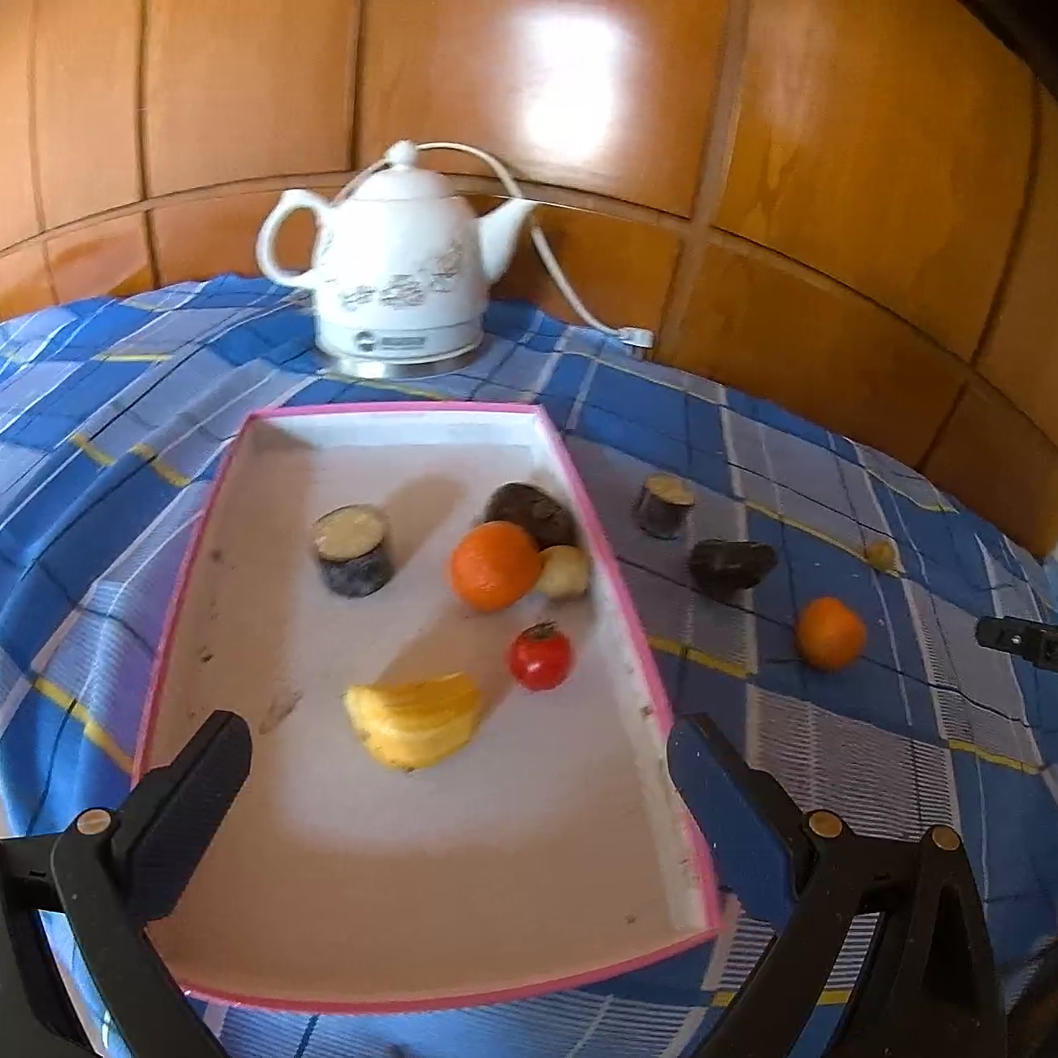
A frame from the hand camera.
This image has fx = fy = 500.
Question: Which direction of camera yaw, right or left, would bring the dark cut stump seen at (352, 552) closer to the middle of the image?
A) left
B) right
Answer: A)

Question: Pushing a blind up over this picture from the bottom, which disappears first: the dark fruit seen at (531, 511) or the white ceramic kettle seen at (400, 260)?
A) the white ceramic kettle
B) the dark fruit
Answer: B)

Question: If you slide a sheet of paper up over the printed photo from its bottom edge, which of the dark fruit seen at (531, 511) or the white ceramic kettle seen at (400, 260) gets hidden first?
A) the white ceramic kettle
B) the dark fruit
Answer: B)

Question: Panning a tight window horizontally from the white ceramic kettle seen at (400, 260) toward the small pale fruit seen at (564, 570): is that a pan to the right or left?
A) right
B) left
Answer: A)

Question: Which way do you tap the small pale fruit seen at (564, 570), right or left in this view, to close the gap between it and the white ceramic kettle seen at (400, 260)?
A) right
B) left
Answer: B)

